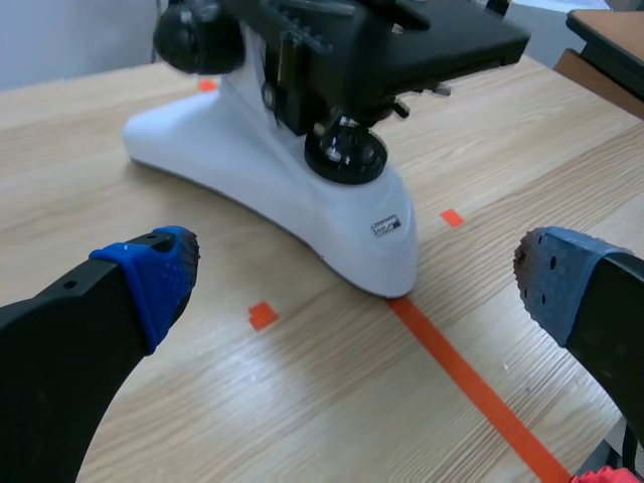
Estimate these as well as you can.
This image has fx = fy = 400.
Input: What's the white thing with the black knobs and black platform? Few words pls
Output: Base of a microscope
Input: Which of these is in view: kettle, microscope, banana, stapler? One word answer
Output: Microscope
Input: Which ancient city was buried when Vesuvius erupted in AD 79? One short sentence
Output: Pompeii was buried by the eruption of Vesuvius in AD 79.
Input: From the camera, how far is the point at (317, 444)? Round it.
Output: 0.25 metres.
Input: So how far is the point at (116, 277) from the spot seen at (337, 96)? Round it.
Output: 0.14 metres.
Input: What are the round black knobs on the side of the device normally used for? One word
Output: Focusing
Input: Range to the spot seen at (337, 96)? Round it.
Output: 0.19 metres.
Input: How much distance separates the camera from the point at (319, 302)? Round it.
Output: 0.31 metres.
